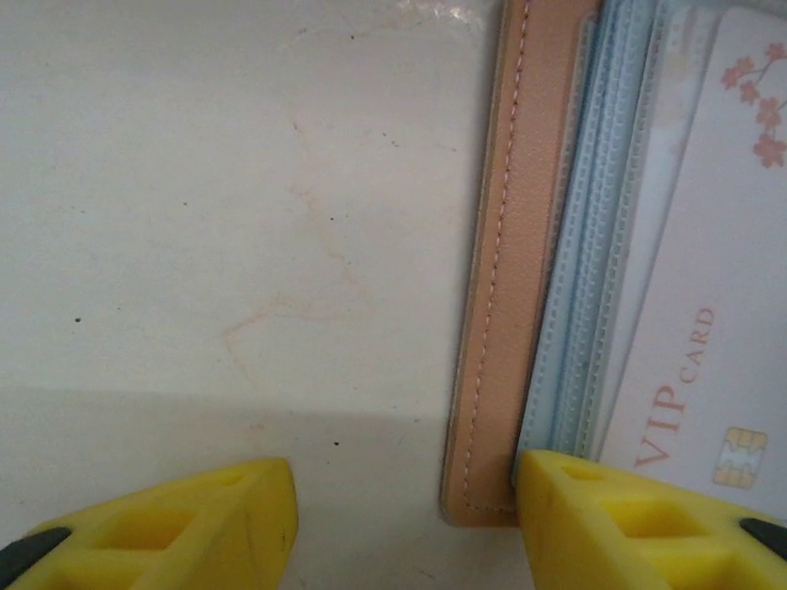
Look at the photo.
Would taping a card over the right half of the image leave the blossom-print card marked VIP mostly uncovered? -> no
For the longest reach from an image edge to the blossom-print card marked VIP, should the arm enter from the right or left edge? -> left
